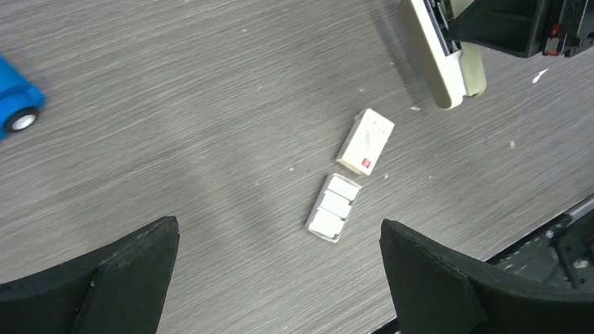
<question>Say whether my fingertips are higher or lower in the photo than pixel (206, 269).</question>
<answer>higher</answer>
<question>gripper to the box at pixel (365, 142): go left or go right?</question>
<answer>right</answer>
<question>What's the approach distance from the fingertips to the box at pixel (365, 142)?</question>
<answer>about 14.8 centimeters</answer>
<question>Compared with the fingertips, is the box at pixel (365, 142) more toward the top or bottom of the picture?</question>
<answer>top</answer>
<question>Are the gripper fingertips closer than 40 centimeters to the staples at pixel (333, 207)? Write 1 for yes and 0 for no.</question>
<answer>1</answer>
